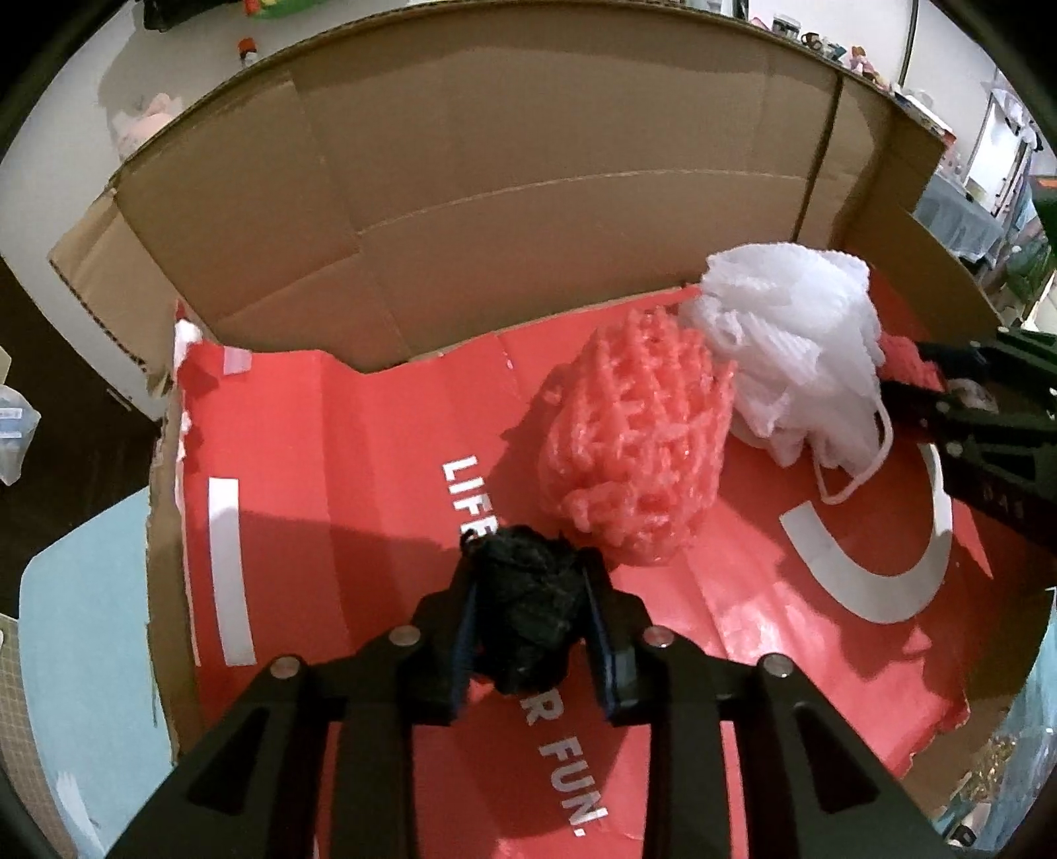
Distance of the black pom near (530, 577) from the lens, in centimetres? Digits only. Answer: 10
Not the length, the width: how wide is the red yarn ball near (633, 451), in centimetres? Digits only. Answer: 5
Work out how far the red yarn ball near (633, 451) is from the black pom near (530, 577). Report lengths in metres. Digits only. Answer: 0.04
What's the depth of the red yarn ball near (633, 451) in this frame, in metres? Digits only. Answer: 0.10
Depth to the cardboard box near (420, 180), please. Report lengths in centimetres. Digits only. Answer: 10
